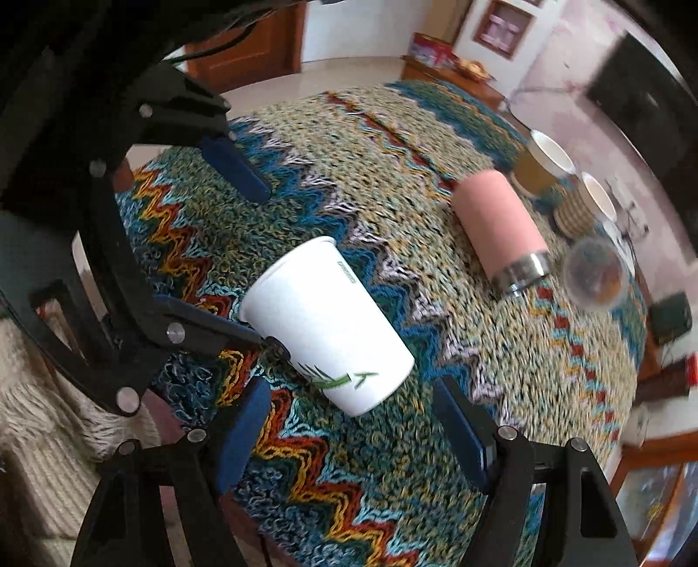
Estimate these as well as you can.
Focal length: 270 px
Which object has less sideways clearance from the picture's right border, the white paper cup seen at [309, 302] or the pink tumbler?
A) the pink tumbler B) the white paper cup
A

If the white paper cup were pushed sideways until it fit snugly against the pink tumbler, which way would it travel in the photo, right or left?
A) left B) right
B

